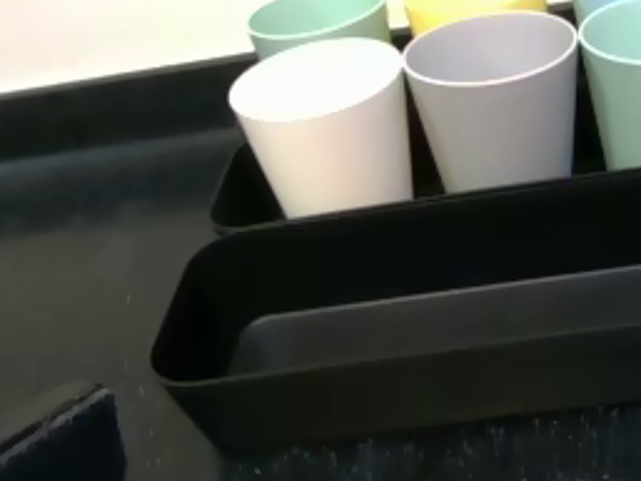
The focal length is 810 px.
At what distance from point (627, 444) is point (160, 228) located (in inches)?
10.83

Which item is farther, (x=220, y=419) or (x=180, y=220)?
(x=180, y=220)

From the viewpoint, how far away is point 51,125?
533 mm

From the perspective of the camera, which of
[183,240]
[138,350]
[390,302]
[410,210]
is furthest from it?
[183,240]

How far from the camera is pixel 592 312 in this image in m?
0.309

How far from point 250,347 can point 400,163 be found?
0.324 feet

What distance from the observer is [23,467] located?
0.085 m

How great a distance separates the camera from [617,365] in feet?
0.827

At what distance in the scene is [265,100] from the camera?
1.193 feet

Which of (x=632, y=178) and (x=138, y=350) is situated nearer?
(x=632, y=178)

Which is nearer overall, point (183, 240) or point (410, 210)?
point (410, 210)

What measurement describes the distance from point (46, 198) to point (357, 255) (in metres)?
0.247

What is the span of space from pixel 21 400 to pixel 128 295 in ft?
0.218

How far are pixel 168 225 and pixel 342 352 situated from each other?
154 millimetres

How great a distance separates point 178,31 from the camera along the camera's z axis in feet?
1.631

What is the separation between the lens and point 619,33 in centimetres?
33.4

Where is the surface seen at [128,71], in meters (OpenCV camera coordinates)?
(-0.113, -0.103, 0.510)

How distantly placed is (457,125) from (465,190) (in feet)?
0.085

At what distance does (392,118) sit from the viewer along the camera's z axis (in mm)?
334

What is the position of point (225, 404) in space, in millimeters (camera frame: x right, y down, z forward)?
(-29, 54, 279)

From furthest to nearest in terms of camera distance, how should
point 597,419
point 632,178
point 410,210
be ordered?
point 410,210 → point 632,178 → point 597,419

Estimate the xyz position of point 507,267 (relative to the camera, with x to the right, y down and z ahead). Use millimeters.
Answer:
(78, 11, 328)

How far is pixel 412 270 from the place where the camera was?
33.5cm
